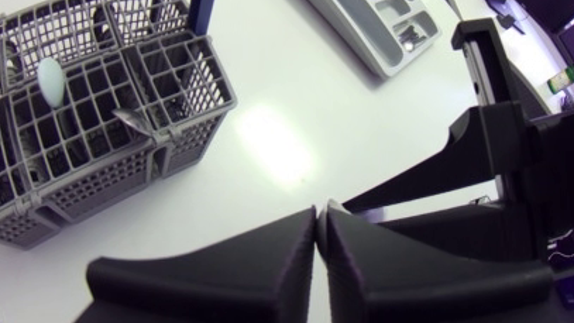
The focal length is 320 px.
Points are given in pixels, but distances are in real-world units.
distance from the spot at pixel (144,136) to the spot at pixel (463,151)? Use a full sentence.
The distance separating the spot at pixel (144,136) and the spot at pixel (463,151) is roughly 17.1 cm.
Please compare the spot at pixel (463,151) and the spot at pixel (105,43) and say which is nearer to the camera. Use a full sentence.
Between the spot at pixel (463,151) and the spot at pixel (105,43), the lens is nearest to the spot at pixel (463,151).
For this image, determine the depth of the spot at pixel (416,13). Use a full sentence.
The range from the camera to the spot at pixel (416,13) is 55.2 cm.
The spot at pixel (563,38) vs the spot at pixel (144,136): how much deeper into the scene is the first? Use a full sentence.
The distance from the camera to the spot at pixel (563,38) minus the distance to the spot at pixel (144,136) comes out to 86.0 cm.
From where the camera stands, is the spot at pixel (545,57) or the spot at pixel (200,167) closer? Use a full sentence.
Between the spot at pixel (545,57) and the spot at pixel (200,167), the one that comes first in depth is the spot at pixel (200,167).
